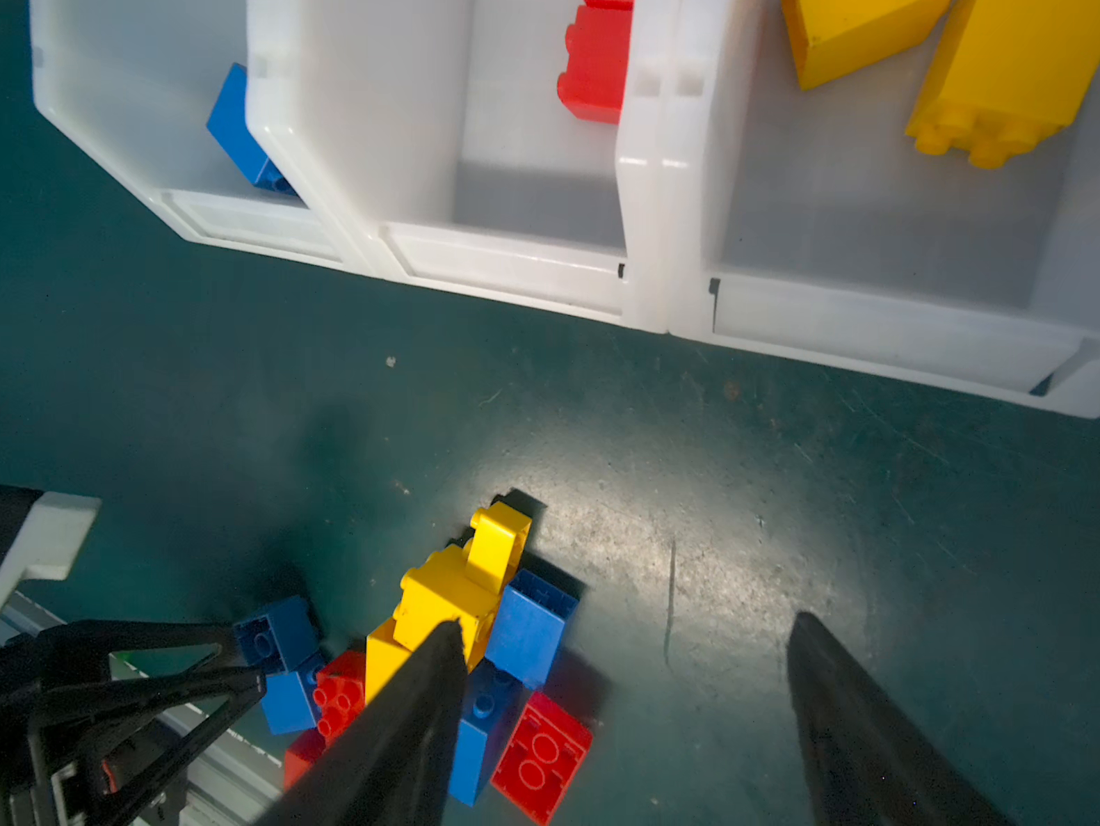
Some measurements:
the blue brick at <536, 609> width (real) = 0.031 meters
viewer distance to the blue brick at <536, 609> = 0.206 meters
